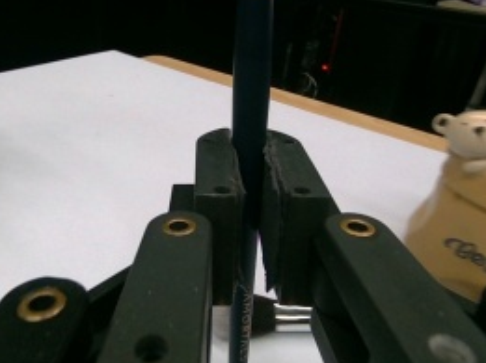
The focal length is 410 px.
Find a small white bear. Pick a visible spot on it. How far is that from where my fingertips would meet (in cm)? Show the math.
Where the fingertips would meet: pixel (241, 172), depth ~ 11.2 cm
Small white bear: pixel (477, 131), depth ~ 19.2 cm
Forward = object depth - fingertip depth = 19.2 - 11.2 = 8.0 cm
Right of the fingertips ~ 11.9 cm
Down from the fingertips ~ -1.5 cm
Distance = sqrt(forward**2 + right**2 + down**2) = sqrt(8.0**2 + 11.9**2 + (-1.5)**2) = 14.4 cm
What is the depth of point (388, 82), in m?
1.673
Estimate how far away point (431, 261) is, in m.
0.226
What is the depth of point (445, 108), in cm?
167.6
